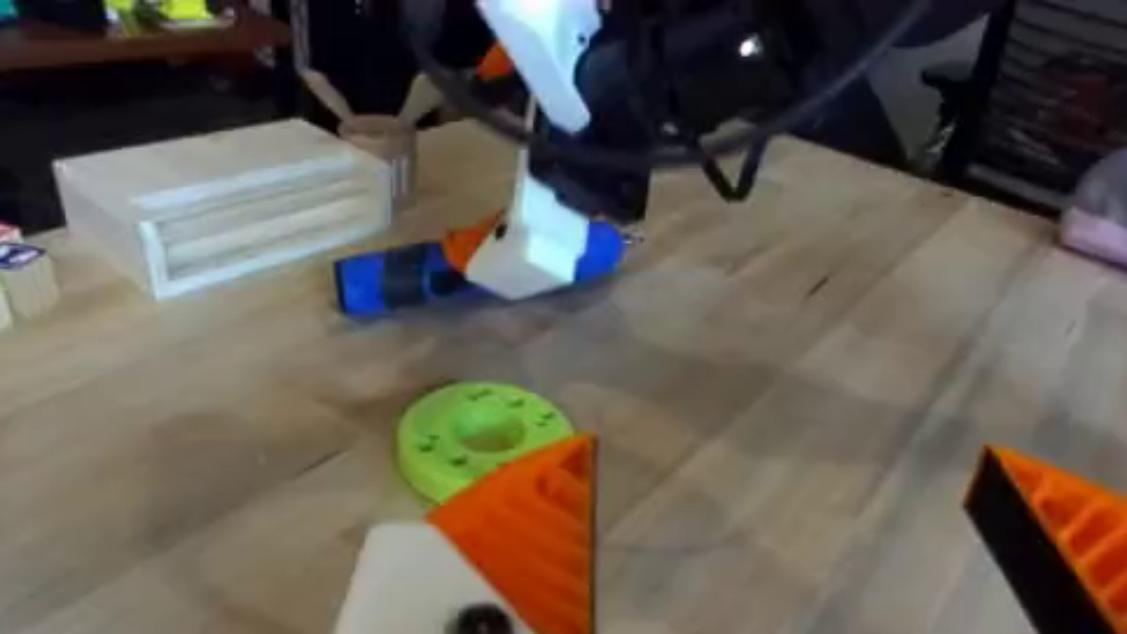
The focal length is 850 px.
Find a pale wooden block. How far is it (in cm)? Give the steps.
Position in the image: (225, 200)
Edges: (73, 236), (407, 176)
Span in the image = sqrt((407 - 73)**2 + (236 - 176)**2) = 339 px
Physical span ~ 23.8 cm
Distance from the camera = focal length * physical span / span in the image = 850 * 23.8 / 339 = 59.7 cm
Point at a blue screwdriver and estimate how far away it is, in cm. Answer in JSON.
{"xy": [415, 277], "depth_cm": 54.5}
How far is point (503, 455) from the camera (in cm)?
42.4
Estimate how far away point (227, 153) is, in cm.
61.0
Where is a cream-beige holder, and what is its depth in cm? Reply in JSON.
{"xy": [382, 155], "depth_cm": 65.8}
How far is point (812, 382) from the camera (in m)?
0.554
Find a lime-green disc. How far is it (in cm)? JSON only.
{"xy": [482, 438], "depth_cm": 45.2}
